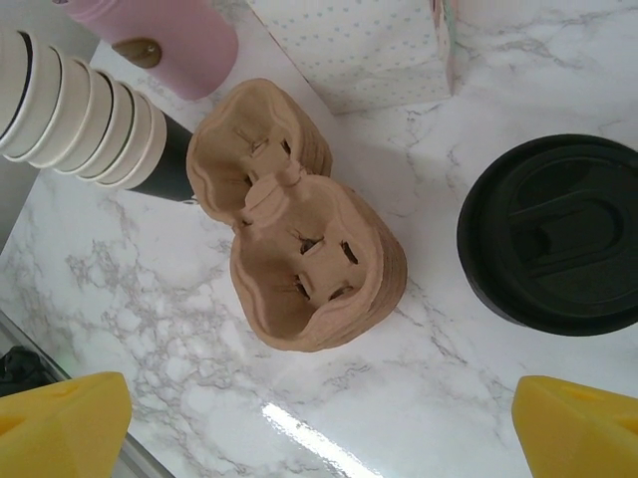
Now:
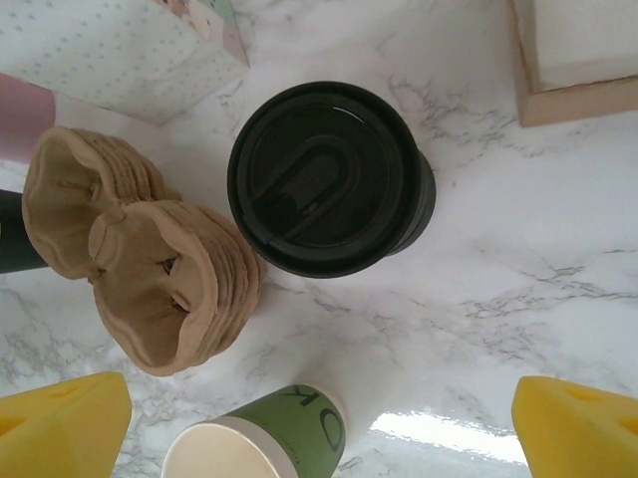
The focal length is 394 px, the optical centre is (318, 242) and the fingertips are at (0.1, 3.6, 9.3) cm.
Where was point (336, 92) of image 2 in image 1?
[634, 156]
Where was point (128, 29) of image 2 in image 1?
[389, 20]
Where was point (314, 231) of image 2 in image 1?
[560, 279]
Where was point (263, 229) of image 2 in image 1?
[514, 256]
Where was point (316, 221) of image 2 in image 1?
[566, 270]
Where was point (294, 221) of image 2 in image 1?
[542, 261]
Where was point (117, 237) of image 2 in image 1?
[283, 199]
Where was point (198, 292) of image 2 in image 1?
[328, 282]
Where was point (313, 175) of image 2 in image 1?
[582, 224]
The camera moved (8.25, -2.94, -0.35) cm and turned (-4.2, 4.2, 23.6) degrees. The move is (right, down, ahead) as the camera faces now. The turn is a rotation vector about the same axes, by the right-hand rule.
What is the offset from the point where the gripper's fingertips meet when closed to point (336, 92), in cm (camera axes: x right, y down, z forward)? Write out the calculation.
Same point in image 1: (634, 156)
Lens distortion: small
With the camera's turn undone = (634, 156) rotated by (4.2, -4.2, -23.6) degrees = (534, 19)
Disparity in x = 534 - 336 = 198 px
Pixels from centre = 534 - 318 = 216 px
Depth = (focal length * move right - pixels from centre * move ahead) / disparity = (394 * 8.25 - 216 * (-0.35)) / 198 = (3250.5 - (-75.6)) / 198 = 3326.1 / 198 = 16.8 cm
Right of the camera = (x - centre x) * depth / focal length = (336 - 318) * 16.8 / 394 = 0.8 cm
Down from the camera = (y - centre y) * depth / focal length = (92 - 242) * 16.8 / 394 = -6.4 cm
Offset = (right, down, depth) - fingertips = (0.8, -6.4, 16.8) - (0.1, 3.6, 9.3) = (0.7, -10.0, 7.5) cm
Would the fingertips close on that exact spot? no
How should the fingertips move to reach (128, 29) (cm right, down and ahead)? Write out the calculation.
Same point in image 1: (389, 20)
Lens distortion: small
With the camera's turn undone = (389, 20) rotated by (4.2, -4.2, -23.6) degrees = (258, -23)
Disparity in x = 258 - 128 = 130 px
Pixels from centre = 258 - 318 = -60 px
Depth = (focal length * move right - pixels from centre * move ahead) / disparity = (394 * 8.25 - (-60) * (-0.35)) / 130 = (3250.5 - 21) / 130 = 3229.5 / 130 = 24.8 cm
Right of the camera ≈ -12.2 cm
Down from the camera ≈ -13.6 cm
Offset = (right, down, depth) - fingertips = (-12.2, -13.6, 24.8) - (0.1, 3.6, 9.3) = (-12.3, -17.2, 15.5) cm
Would the fingertips close on that exact spot? no
